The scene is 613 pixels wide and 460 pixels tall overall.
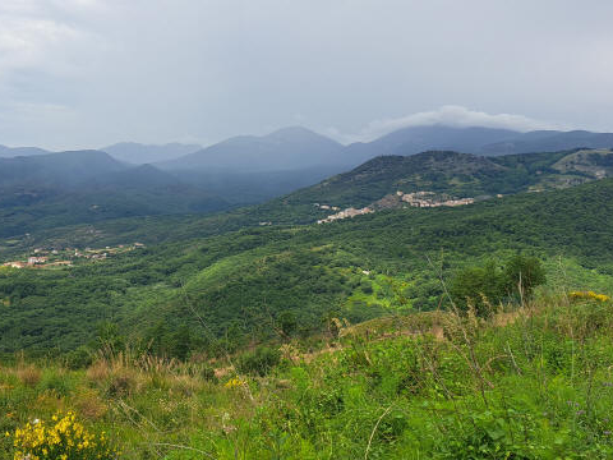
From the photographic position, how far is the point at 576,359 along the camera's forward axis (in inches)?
257

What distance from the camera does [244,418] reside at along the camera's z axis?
4322 millimetres

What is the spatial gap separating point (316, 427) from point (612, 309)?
864 cm

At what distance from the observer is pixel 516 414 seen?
3.66 metres

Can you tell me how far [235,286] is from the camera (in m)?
62.2

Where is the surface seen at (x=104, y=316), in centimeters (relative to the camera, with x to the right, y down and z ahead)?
(-3210, 1367, 6422)

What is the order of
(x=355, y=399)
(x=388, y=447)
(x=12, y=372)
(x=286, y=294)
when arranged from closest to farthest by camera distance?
1. (x=388, y=447)
2. (x=355, y=399)
3. (x=12, y=372)
4. (x=286, y=294)

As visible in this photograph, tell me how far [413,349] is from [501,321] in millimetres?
4496

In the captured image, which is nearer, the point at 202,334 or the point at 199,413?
the point at 199,413

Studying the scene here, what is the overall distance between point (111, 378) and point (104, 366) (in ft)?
2.68

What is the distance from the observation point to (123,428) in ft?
17.8

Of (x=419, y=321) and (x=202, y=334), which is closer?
(x=419, y=321)

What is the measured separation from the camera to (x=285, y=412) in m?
4.82

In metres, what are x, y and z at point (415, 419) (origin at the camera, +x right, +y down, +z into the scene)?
(0.93, 1.68, 4.04)

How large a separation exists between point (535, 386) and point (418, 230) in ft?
257

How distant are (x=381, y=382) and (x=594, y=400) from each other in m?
2.19

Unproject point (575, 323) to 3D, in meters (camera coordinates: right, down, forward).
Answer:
(4.41, 1.58, 8.10)

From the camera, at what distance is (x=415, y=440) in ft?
12.7

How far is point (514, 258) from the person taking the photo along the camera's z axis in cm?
2904

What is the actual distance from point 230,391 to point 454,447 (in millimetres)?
4214

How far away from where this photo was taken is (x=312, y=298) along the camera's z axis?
57.0 meters

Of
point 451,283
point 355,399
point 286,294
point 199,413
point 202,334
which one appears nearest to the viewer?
point 355,399

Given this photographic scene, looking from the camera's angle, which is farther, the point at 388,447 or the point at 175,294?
the point at 175,294
